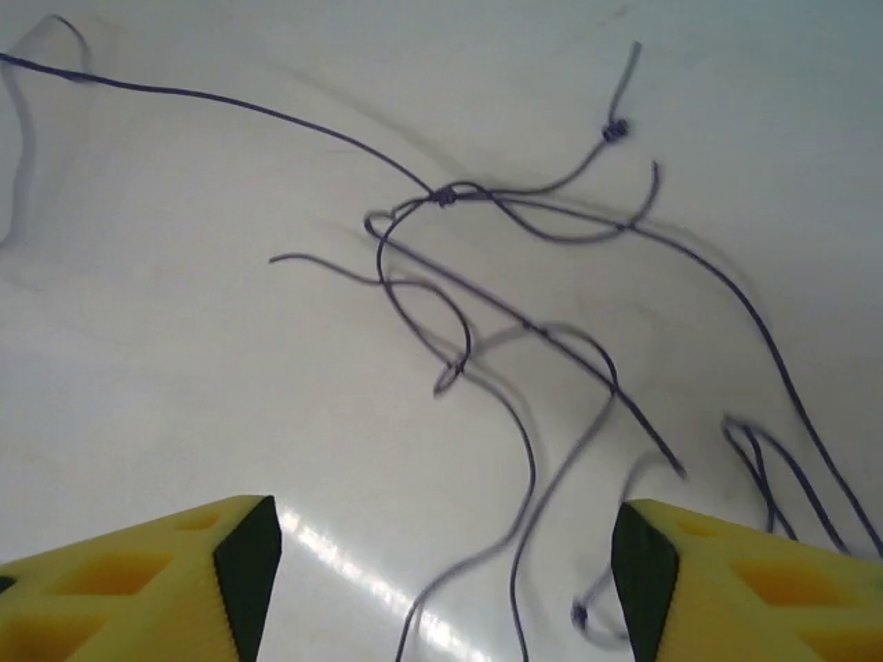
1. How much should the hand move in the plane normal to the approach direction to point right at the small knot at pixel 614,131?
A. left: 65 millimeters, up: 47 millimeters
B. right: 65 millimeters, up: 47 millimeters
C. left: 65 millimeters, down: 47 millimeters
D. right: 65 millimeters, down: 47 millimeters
B. right: 65 millimeters, up: 47 millimeters
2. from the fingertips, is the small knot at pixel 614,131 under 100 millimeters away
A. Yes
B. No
B. No
